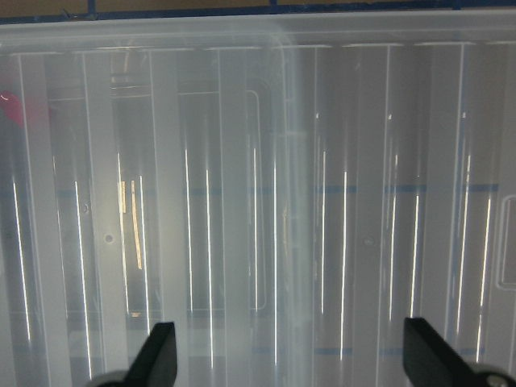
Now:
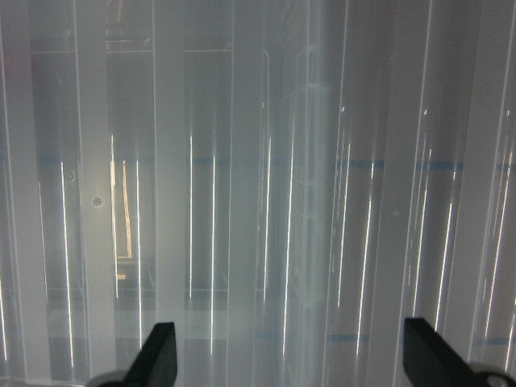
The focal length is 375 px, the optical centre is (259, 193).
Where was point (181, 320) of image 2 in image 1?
[184, 338]
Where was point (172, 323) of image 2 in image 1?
on the gripper
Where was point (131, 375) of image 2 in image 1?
on the gripper
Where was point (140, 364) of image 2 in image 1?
on the gripper
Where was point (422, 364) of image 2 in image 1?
on the gripper
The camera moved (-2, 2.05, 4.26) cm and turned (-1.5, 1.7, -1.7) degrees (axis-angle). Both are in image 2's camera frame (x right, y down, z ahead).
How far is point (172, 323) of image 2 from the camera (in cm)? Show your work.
Same point in image 1: it moves with the camera, so can't triangulate
Depth ~ 14.1 cm
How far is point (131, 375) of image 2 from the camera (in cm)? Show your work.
Same point in image 1: it moves with the camera, so can't triangulate
Depth ~ 11.0 cm
